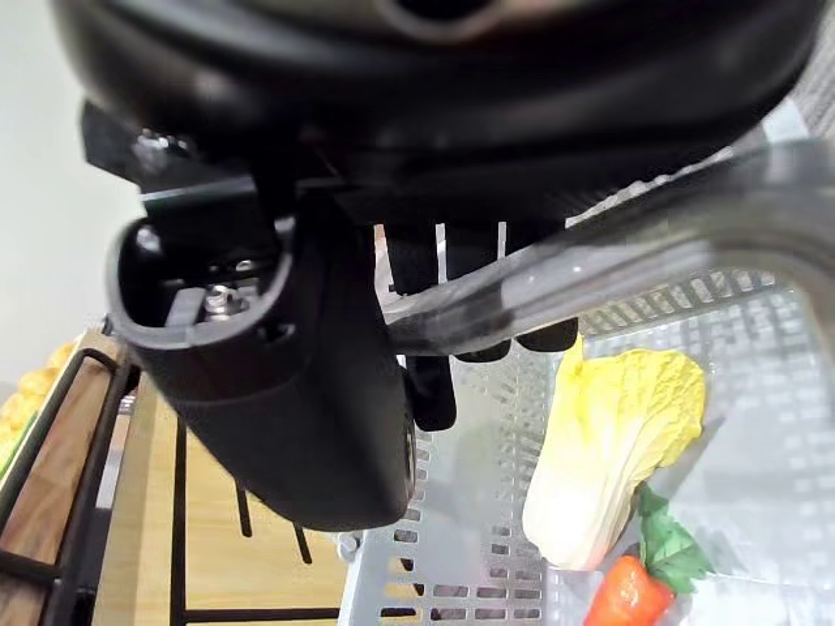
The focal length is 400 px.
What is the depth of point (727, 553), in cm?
24.7
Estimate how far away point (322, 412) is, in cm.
6.3
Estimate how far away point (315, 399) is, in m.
0.06
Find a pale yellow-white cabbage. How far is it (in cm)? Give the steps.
Position in the image: (613, 445)
Opposite edges: (587, 569), (642, 348)
Size in pixels = sqrt((642 - 587)**2 + (569 - 348)**2) = 228 px
Physical size ~ 15.5 cm
Depth = focal length * physical size / size in pixels = 400 * 15.5 / 228 = 27.2 cm
